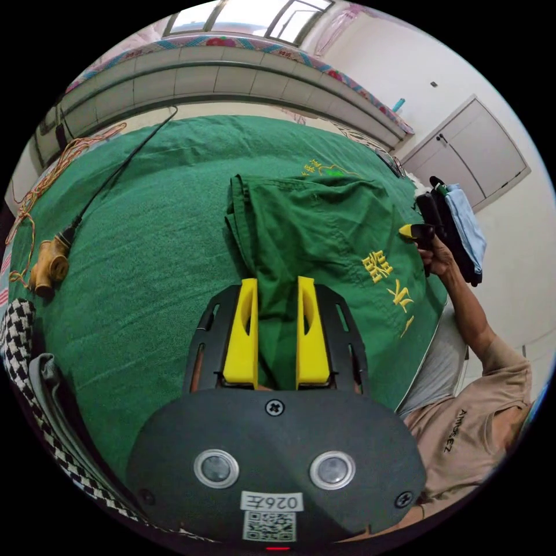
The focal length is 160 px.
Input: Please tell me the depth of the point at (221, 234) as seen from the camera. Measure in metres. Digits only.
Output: 0.211
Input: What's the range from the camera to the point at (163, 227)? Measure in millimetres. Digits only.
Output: 186
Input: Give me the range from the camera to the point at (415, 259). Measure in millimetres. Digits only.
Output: 280
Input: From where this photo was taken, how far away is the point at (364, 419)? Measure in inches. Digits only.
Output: 1.6
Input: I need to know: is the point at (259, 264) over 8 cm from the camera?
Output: Yes.
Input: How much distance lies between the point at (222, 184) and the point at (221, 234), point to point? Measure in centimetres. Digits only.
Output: 10.6
